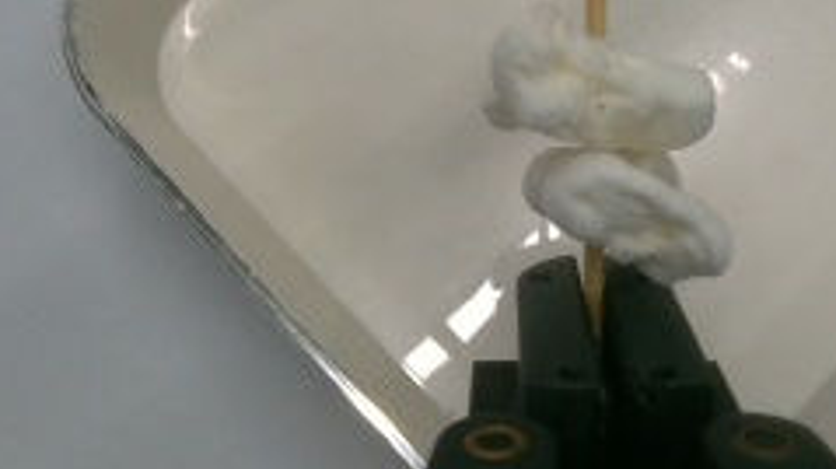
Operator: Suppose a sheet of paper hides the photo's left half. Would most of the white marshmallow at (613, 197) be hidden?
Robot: no
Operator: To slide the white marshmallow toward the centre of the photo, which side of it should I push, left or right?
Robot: right
